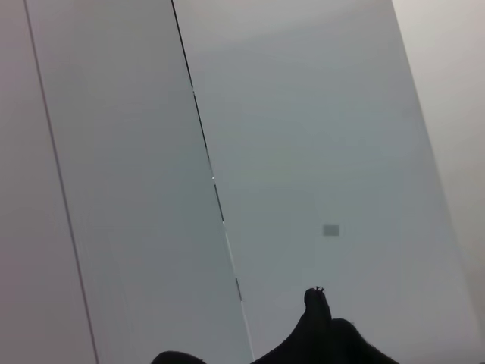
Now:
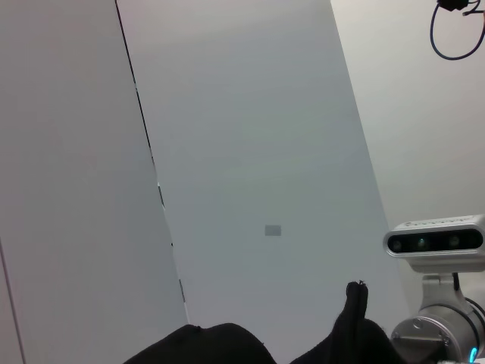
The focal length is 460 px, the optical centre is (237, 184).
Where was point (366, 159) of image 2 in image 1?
[429, 159]
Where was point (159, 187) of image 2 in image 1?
[215, 186]
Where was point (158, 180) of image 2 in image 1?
[215, 178]
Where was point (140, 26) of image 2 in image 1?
[197, 29]
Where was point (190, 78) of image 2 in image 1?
[246, 79]
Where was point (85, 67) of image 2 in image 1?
[146, 70]
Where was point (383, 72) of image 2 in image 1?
[448, 68]
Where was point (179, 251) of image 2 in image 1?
[234, 250]
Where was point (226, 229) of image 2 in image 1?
[282, 229]
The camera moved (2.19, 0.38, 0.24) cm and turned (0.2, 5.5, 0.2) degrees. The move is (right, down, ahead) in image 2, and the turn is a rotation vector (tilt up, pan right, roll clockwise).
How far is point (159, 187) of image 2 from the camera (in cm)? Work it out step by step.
In image 1: (215, 186)
Lens distortion: small
Without the rotation = (215, 186) rotated by (-0.2, -5.5, -0.2) degrees = (170, 188)
Disparity in x = 170 - 159 = 11 px
Pixels from centre = 170 - 237 = -67 px
Depth = (focal length * move right - pixels from centre * move ahead) / disparity = (460 * 2.19 - (-67) * 0.24) / 11 = (1007.4 - (-16.08)) / 11 = 1023.48 / 11 = 93.0 cm
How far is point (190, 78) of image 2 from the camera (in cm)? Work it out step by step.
In image 1: (246, 79)
Lens distortion: small
Without the rotation = (246, 79) rotated by (-0.2, -5.5, -0.2) degrees = (201, 80)
Disparity in x = 201 - 190 = 11 px
Pixels from centre = 201 - 237 = -36 px
Depth = (focal length * move right - pixels from centre * move ahead) / disparity = (460 * 2.19 - (-36) * 0.24) / 11 = (1007.4 - (-8.64)) / 11 = 1016.04 / 11 = 92.4 cm
